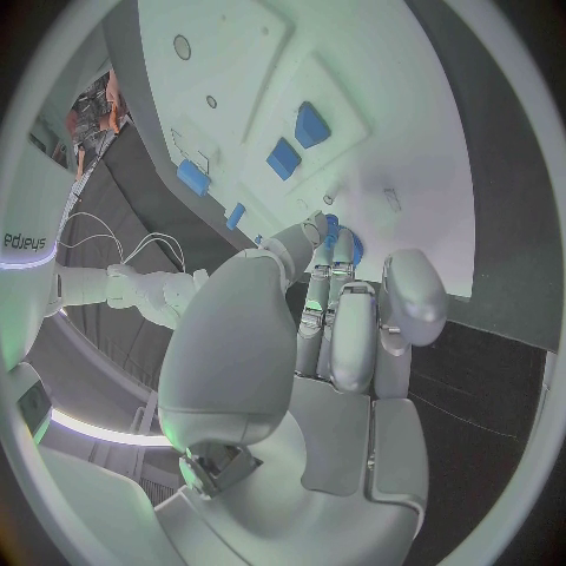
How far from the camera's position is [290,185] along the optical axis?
0.153 metres

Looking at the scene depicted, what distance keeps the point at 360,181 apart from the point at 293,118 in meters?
0.061

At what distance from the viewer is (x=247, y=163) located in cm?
16.4

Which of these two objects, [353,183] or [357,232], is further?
[357,232]

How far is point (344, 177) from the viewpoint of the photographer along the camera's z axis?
108mm

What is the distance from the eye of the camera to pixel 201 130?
149 millimetres

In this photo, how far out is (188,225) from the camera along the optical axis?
0.852 m

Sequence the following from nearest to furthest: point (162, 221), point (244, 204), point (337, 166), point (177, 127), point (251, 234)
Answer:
point (337, 166)
point (177, 127)
point (244, 204)
point (251, 234)
point (162, 221)

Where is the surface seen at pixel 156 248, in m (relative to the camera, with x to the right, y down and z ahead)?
(-1.016, -0.235, 0.995)

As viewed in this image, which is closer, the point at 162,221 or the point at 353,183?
the point at 353,183

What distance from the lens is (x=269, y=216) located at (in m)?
0.235

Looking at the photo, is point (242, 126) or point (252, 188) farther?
point (252, 188)

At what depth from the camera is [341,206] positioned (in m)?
0.135

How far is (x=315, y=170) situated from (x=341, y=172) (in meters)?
0.023

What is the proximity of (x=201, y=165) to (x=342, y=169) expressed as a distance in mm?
207

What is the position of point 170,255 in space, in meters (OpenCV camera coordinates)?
(-0.924, -0.195, 1.072)

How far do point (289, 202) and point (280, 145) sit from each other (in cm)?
7.3

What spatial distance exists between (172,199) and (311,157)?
98.0cm

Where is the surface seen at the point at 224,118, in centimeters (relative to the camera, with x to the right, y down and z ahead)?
(-5.9, -13.0, 11.5)

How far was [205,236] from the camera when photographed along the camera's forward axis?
0.893m

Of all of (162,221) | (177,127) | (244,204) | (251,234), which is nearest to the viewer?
(177,127)

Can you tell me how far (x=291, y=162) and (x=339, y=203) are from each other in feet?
0.171

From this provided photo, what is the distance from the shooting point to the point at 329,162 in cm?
10.5
